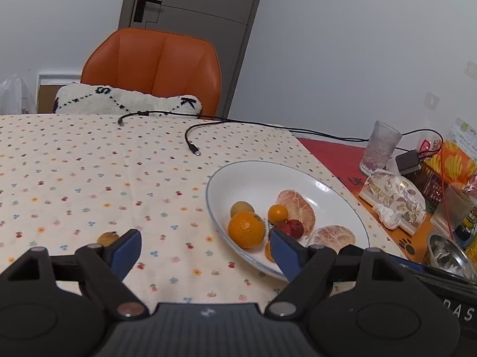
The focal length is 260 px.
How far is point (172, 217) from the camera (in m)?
0.281
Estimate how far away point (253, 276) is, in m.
0.236
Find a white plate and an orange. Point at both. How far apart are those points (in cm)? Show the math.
White plate: at (257, 183), depth: about 34.4 cm
Orange: at (247, 227), depth: about 24.0 cm
Offset in the image plane: about 4.7 cm
Depth offset = 34.4 - 24.0 = 10.4 cm
Total distance = sqrt(offset in the image plane^2 + depth offset^2) = sqrt(4.7^2 + 10.4^2) = 11.4 cm
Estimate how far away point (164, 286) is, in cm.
20.5
